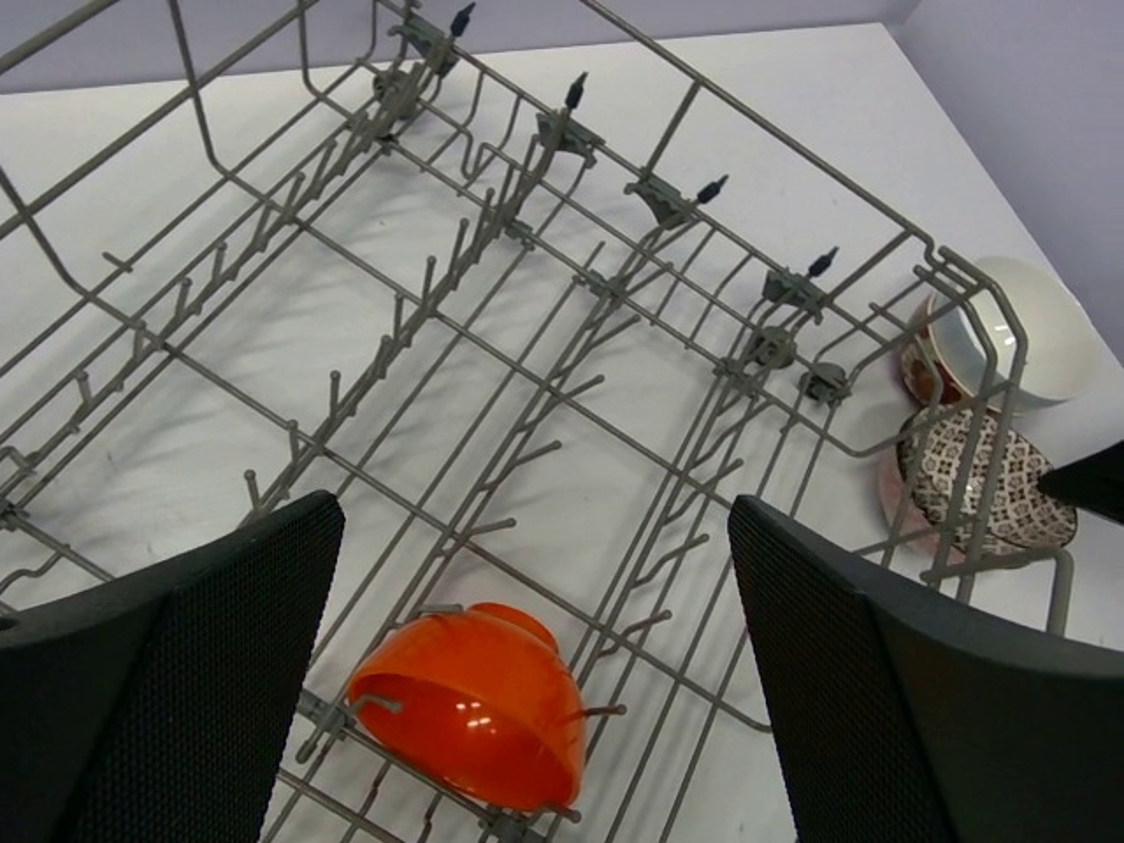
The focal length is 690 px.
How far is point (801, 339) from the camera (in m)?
0.535
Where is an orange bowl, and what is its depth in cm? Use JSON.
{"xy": [475, 685], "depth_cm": 26.4}
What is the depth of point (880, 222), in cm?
61.2
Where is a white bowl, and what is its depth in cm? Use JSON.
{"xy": [1059, 369], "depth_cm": 49.7}
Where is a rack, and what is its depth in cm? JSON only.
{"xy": [580, 271], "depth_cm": 47.4}
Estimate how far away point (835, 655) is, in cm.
9.2
